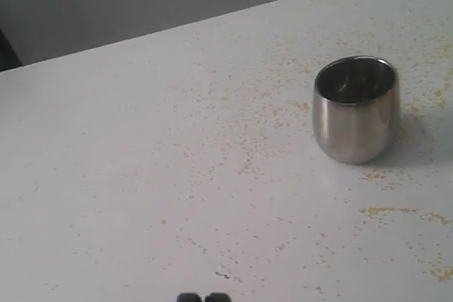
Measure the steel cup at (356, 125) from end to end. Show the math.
Real span ≈ 9.4 cm
Edge pixels: (356, 55), (356, 164)
Apparent span = 164 − 55 = 109 px
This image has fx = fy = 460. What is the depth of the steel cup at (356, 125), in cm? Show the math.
Distance from the camera = focal length × real span / apparent span = 460 × 9.4 / 109 = 39.7 cm
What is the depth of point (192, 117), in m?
0.536
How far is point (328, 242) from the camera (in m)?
0.382
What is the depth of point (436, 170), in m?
0.403
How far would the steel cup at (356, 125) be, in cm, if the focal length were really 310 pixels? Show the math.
Distance from the camera = focal length × real span / apparent span = 310 × 9.4 / 109 = 26.7 cm
